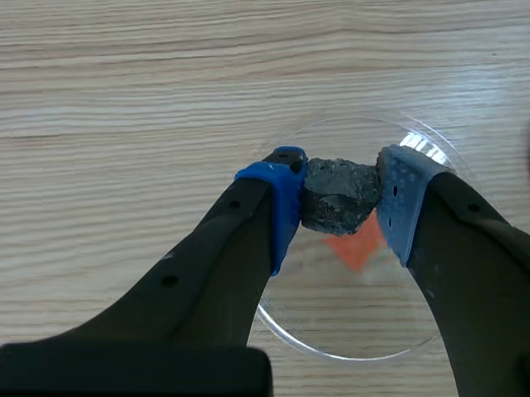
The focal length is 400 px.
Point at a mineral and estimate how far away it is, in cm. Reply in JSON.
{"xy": [335, 191], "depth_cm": 13.6}
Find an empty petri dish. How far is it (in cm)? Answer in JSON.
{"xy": [328, 315], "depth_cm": 14.4}
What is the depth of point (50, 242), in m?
0.157
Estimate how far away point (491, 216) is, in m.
0.098
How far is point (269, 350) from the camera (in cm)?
14.1
